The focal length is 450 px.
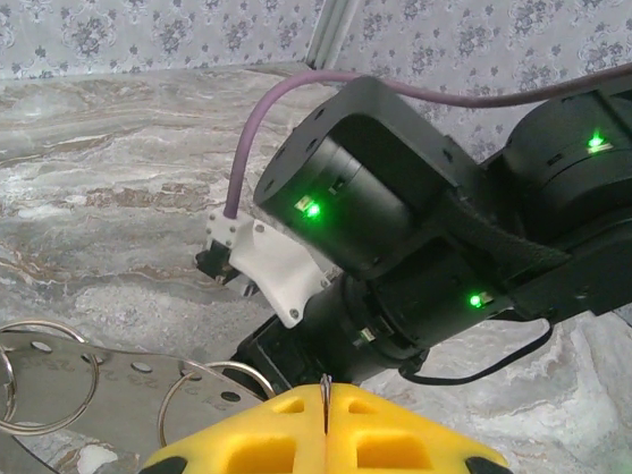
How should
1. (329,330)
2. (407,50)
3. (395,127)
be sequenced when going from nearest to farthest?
(395,127), (329,330), (407,50)

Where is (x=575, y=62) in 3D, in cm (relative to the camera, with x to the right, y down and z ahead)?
(35.5, -23.8, 60.5)

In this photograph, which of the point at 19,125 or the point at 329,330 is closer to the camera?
the point at 329,330

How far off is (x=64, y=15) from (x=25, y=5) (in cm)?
4.1

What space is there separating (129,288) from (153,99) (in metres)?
0.301

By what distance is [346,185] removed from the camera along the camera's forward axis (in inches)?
6.72

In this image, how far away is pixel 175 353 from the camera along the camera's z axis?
33.4 centimetres

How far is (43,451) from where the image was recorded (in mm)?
261

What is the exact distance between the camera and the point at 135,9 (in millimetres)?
570

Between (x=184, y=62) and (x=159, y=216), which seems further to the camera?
(x=184, y=62)

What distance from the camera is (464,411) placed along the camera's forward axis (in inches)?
15.24

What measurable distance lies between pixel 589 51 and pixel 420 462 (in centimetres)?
69.0

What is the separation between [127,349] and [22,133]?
0.882 feet

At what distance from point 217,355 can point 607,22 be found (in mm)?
624

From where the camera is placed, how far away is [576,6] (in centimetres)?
58.5

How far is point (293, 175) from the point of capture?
16.8cm

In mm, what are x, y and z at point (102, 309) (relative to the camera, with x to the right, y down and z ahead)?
(-164, 55, 339)

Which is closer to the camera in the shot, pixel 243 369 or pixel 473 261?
pixel 473 261

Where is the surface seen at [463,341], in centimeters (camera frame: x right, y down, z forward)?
(14.9, 10.6, 44.7)

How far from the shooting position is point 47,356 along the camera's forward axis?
0.688ft

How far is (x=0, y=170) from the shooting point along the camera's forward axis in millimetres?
400

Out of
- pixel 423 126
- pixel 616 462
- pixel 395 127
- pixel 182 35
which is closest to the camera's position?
pixel 395 127
